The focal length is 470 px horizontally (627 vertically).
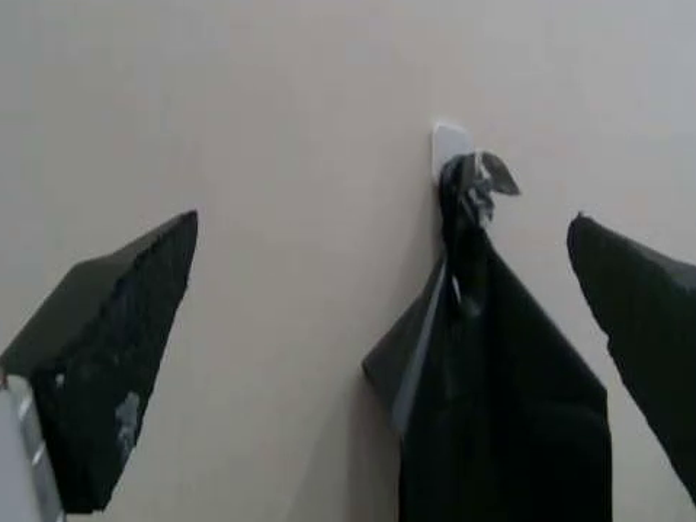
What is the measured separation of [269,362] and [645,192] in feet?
2.156

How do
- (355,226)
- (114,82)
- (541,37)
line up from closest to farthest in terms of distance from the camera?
(114,82) → (355,226) → (541,37)

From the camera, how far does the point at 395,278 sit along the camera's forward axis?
435mm

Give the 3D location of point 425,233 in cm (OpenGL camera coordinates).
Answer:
(7.5, 2.0, -46.0)

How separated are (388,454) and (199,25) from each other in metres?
0.304

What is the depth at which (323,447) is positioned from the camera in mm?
380

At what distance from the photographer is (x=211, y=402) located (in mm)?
332

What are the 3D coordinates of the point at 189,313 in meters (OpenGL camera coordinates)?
(-0.109, -0.027, -0.327)

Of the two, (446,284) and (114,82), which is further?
(446,284)

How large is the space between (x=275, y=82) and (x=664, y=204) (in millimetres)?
693

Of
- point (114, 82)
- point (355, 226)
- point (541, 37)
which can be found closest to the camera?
point (114, 82)

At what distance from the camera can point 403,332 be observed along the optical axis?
39.0cm

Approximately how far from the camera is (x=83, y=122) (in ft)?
0.967

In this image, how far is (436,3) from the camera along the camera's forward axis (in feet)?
1.619

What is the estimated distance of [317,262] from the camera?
388 mm

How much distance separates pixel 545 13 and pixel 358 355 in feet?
1.463

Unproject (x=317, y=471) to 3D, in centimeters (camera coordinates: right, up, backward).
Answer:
(-2.3, -12.3, -37.5)

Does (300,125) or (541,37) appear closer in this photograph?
(300,125)

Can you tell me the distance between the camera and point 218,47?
350mm

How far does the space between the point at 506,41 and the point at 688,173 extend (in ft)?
1.603

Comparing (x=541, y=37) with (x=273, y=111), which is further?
(x=541, y=37)

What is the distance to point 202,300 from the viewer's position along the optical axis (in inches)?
13.10

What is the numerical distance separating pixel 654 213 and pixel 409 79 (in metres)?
0.513
